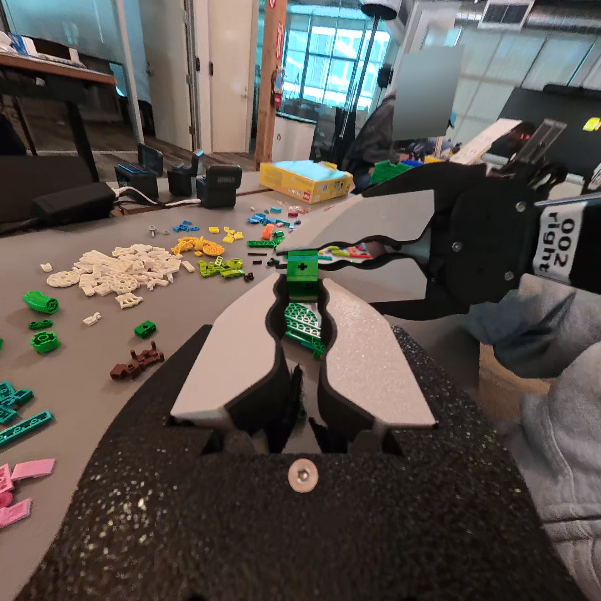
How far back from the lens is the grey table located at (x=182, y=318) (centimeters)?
27.5 cm
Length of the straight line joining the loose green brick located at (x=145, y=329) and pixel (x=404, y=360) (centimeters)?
24.6 cm
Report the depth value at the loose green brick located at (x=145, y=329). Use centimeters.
24.4 cm
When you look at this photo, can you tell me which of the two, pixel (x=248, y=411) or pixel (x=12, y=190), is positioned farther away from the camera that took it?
Pixel (x=12, y=190)
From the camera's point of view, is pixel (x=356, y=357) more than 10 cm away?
Nope
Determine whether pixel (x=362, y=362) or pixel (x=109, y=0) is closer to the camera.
Pixel (x=362, y=362)
